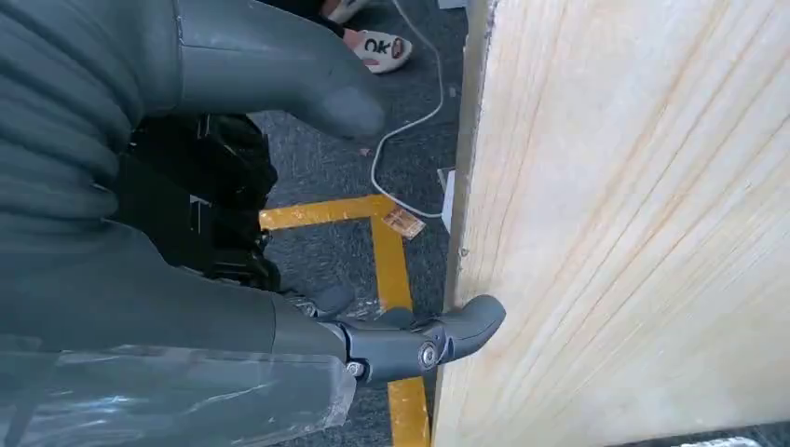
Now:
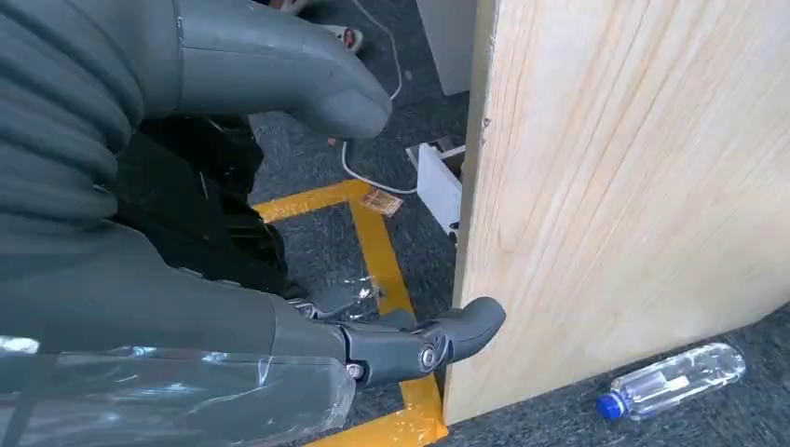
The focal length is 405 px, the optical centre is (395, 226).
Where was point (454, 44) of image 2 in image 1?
hidden
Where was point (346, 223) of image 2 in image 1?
[364, 239]
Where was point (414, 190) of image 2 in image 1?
[438, 214]
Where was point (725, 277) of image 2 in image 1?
[760, 385]
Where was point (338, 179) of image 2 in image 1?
[364, 192]
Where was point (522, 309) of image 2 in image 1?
[514, 398]
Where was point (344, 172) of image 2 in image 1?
[371, 186]
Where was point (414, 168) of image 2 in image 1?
[442, 191]
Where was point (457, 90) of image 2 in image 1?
hidden
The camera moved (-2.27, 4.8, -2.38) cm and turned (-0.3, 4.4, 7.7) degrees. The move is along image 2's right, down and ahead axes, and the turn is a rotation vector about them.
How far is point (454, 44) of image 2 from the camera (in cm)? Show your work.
Same point in image 1: hidden, so can't triangulate
Depth by eye ≈ 120.2 cm
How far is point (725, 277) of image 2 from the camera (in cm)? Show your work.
Same point in image 1: (760, 385)
Lens distortion: small
Without the rotation = (760, 385) rotated by (0.3, -4.4, -7.7) degrees = (723, 328)
Parallax in y = 328 - 277 = 51 px
Pixels from centre = 328 - 226 = 102 px
Depth = (focal length · move down - pixels from centre · move ahead) / parallax = (405 · 4.8 - 102 · (-2.38)) / 51 = (1944 - (-242.76)) / 51 = 2186.76 / 51 = 42.9 cm
